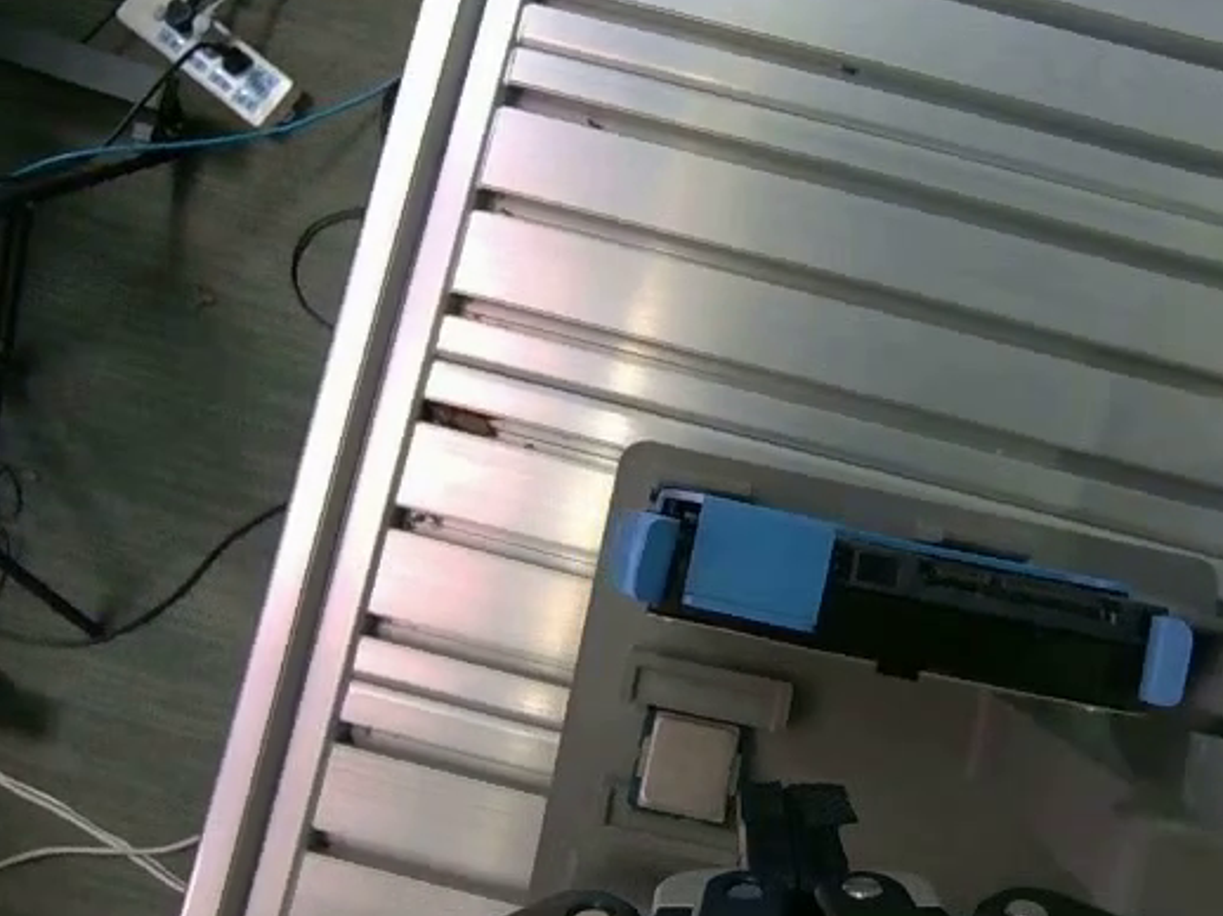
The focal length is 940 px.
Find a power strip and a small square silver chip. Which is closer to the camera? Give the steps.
Power strip: pixel (201, 31), depth ≈ 116.4 cm
Small square silver chip: pixel (688, 766), depth ≈ 31.8 cm
Depths: 31.8 < 116.4
Closer to the camera: small square silver chip
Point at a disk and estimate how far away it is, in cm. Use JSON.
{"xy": [921, 593], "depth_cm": 18.4}
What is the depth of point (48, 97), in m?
1.153
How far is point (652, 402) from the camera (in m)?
0.342
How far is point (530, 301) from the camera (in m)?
0.343
